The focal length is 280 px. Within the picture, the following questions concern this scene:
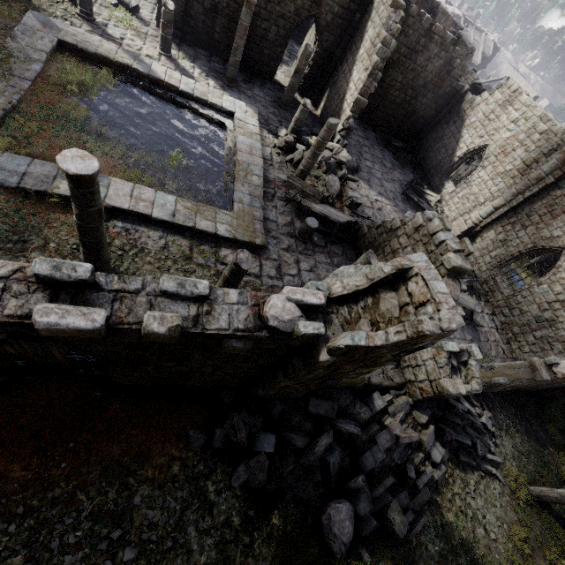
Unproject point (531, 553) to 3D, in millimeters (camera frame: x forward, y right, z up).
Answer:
(9031, 7973, -8678)

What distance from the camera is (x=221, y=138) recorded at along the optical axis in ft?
45.2

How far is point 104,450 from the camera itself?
5758mm

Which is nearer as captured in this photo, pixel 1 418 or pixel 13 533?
pixel 13 533

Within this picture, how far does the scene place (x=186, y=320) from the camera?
3.62 metres

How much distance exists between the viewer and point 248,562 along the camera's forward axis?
581 cm

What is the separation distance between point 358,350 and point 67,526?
5.98m

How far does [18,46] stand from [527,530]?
964 inches

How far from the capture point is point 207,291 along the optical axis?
3.83m

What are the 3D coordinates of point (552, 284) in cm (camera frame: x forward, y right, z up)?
(1406, 1343, -11)

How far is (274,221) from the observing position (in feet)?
39.7

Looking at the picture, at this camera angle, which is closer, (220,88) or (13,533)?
(13,533)

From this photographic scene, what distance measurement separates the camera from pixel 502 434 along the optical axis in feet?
37.9

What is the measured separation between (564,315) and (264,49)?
2188 cm

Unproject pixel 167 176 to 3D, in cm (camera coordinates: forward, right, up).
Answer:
(1091, -445, 411)

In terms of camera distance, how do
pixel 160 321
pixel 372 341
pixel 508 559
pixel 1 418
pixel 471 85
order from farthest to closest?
pixel 471 85 → pixel 508 559 → pixel 1 418 → pixel 372 341 → pixel 160 321

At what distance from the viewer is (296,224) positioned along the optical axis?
12.5 m

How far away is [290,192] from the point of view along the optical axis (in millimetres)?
12523

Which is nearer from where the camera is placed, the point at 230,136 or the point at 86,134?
the point at 86,134

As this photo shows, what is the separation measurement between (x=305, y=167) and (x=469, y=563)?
1481 centimetres

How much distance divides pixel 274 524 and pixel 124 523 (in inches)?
122

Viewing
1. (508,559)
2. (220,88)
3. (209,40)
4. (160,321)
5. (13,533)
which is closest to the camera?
(160,321)

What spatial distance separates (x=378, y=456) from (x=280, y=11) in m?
21.8
